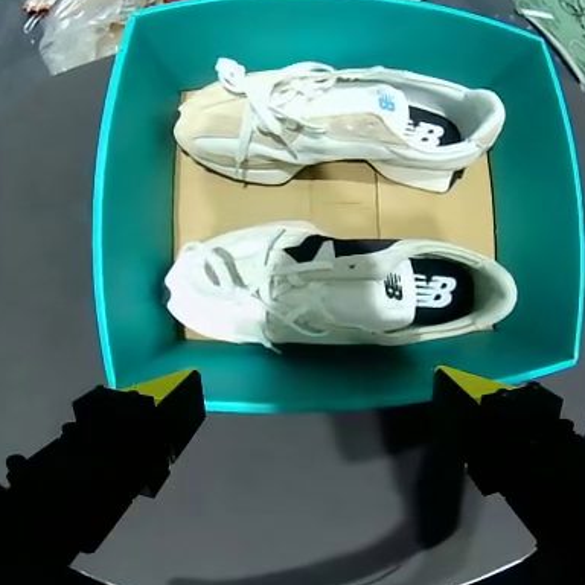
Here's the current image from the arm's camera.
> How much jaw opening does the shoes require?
7.8 centimetres.
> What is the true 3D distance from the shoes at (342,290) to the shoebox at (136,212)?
17.1 centimetres.
